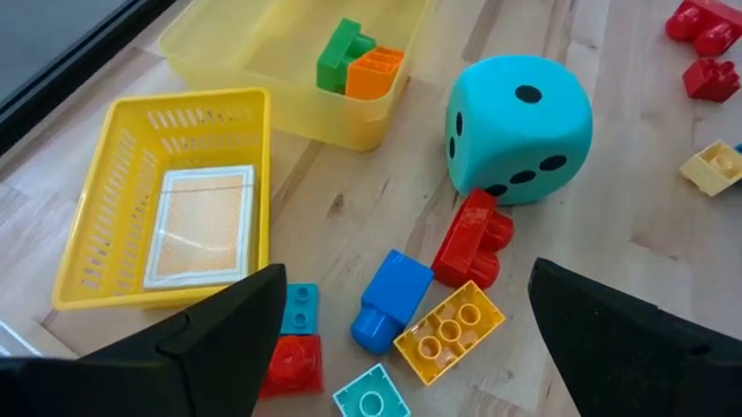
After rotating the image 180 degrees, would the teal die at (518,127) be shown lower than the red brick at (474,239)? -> Yes
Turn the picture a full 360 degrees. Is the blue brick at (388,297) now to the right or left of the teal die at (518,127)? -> Left
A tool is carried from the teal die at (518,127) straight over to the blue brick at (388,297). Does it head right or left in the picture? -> Left
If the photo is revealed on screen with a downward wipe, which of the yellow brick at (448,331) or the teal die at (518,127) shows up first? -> The teal die
